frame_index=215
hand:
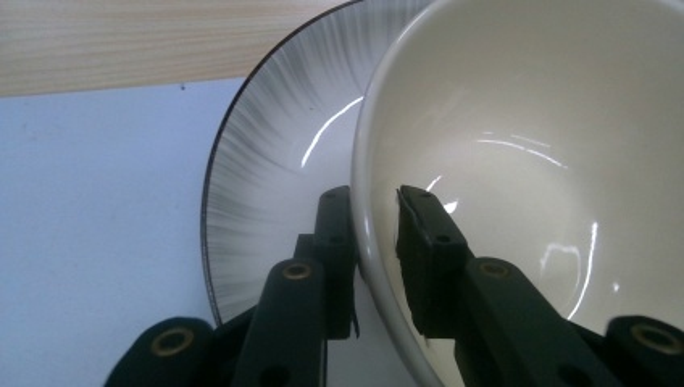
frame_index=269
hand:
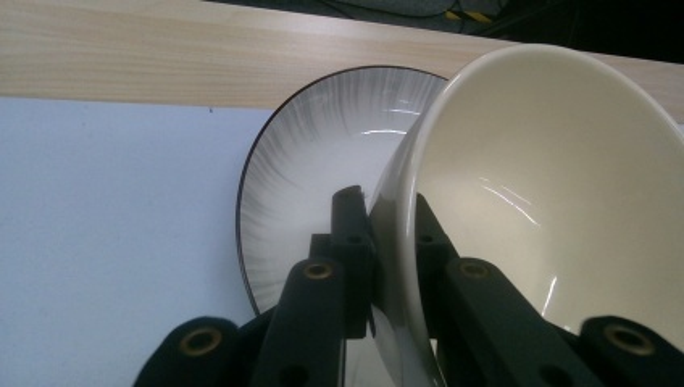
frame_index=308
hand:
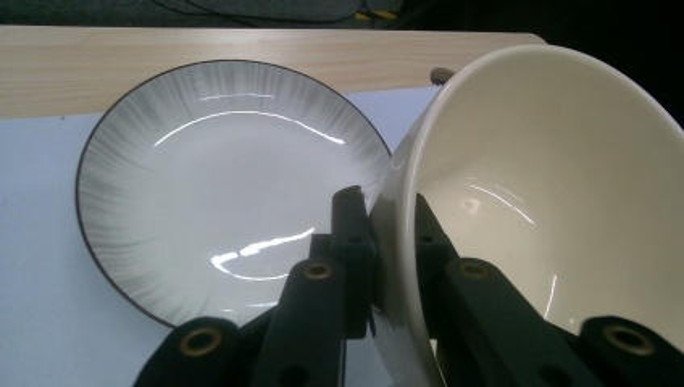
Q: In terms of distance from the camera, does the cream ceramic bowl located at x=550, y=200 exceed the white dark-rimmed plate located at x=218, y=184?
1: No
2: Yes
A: 1: No
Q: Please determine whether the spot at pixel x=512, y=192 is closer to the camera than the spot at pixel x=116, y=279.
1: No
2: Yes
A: 2: Yes
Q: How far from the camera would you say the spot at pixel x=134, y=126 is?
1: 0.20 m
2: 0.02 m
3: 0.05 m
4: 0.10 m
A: 1: 0.20 m
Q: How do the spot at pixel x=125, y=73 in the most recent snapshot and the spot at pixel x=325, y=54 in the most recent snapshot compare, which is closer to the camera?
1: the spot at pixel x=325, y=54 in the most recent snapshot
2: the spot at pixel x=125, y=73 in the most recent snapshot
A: 2: the spot at pixel x=125, y=73 in the most recent snapshot
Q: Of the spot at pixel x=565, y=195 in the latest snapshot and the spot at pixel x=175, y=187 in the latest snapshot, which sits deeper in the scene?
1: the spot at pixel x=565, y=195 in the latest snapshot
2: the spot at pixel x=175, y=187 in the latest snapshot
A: 2: the spot at pixel x=175, y=187 in the latest snapshot
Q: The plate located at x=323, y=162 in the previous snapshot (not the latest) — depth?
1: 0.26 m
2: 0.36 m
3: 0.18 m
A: 3: 0.18 m
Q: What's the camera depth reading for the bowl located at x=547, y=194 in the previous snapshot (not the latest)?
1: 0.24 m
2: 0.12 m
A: 2: 0.12 m
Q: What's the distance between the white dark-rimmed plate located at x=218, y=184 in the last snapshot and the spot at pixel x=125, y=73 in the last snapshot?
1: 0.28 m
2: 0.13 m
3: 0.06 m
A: 2: 0.13 m
